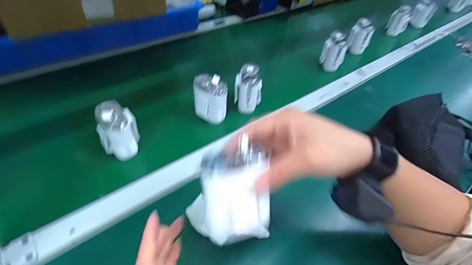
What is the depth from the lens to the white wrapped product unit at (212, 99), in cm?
47.6
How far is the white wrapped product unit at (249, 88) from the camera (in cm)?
51.2
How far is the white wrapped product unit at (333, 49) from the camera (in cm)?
65.0
